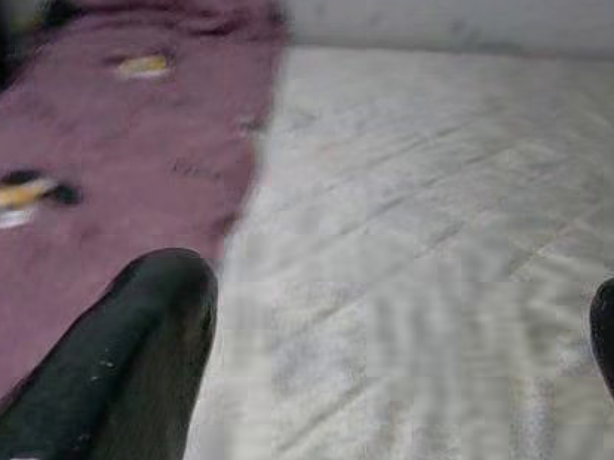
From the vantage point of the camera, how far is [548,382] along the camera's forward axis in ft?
1.83

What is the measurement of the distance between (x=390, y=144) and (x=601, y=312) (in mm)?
895

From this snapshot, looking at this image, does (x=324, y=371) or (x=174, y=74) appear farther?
(x=174, y=74)

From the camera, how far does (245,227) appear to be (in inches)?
30.52

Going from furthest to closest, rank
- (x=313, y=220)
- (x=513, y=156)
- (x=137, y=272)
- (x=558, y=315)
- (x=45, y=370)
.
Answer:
1. (x=513, y=156)
2. (x=313, y=220)
3. (x=558, y=315)
4. (x=137, y=272)
5. (x=45, y=370)

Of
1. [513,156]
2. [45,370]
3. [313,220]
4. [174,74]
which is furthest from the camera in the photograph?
[174,74]

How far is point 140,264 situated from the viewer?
0.10m

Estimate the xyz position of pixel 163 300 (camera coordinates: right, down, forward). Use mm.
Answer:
(-19, 9, 82)

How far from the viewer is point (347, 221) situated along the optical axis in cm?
78.7

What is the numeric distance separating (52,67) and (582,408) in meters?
1.03

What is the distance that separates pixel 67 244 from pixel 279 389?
12.28 inches

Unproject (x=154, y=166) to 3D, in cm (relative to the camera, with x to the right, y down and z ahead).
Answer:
(-20.5, -8.5, 85.2)

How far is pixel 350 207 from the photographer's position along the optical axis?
32.24 inches

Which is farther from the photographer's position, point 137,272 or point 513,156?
point 513,156

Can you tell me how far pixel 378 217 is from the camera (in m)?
0.80

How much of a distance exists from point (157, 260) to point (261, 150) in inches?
34.12

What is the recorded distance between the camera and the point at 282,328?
62.4 cm

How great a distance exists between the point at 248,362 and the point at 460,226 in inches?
13.74

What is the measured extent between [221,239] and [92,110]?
39.8 cm

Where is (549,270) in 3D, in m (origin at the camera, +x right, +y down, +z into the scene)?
(0.290, 0.049, 0.701)

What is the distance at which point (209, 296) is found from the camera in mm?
102

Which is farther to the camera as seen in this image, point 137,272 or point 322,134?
point 322,134

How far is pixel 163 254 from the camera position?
10.0 cm
